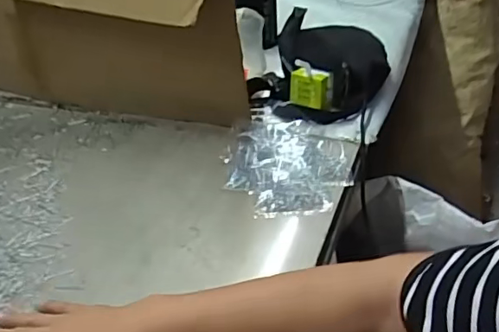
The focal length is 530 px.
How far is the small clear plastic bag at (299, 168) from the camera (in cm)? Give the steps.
Edges: (224, 160), (354, 160)
Physical size: about 16.9 cm
Size in pixels = 354 - 224 = 130 px
Distance = focal length * physical size / size in pixels = 530 * 16.9 / 130 = 68.9 cm
